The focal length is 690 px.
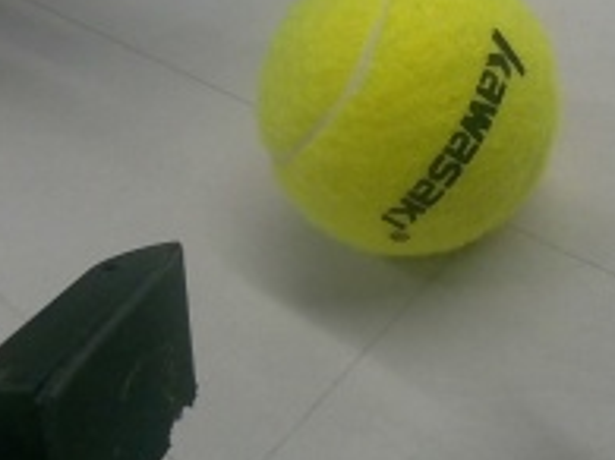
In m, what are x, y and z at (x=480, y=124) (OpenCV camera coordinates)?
(0.033, -0.020, 0.127)

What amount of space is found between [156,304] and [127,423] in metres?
0.015

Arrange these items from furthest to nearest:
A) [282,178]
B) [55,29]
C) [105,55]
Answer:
[55,29] > [105,55] > [282,178]

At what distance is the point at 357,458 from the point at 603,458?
0.049 metres

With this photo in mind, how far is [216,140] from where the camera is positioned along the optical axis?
21.8 cm

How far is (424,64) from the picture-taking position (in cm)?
12.4

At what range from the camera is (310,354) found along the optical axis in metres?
0.158

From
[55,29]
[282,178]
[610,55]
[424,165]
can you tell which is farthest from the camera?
[55,29]

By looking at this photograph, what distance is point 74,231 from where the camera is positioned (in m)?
0.204

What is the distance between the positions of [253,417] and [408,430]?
0.111 ft

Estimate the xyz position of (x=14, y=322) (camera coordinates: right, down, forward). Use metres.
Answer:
(-0.074, 0.024, 0.186)

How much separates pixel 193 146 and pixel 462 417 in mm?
122

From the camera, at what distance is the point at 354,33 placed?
0.129 m

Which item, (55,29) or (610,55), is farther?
(55,29)

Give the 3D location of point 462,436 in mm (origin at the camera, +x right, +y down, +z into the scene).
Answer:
(32, 42, 136)

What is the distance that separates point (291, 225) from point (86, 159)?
78 millimetres

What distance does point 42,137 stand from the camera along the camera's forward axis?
0.239 metres

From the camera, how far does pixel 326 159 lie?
134mm

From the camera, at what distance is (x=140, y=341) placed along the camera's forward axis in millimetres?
81

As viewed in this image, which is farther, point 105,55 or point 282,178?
point 105,55

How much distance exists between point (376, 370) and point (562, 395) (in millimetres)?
40

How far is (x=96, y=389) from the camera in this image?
0.072 m

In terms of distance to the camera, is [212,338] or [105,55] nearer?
[212,338]
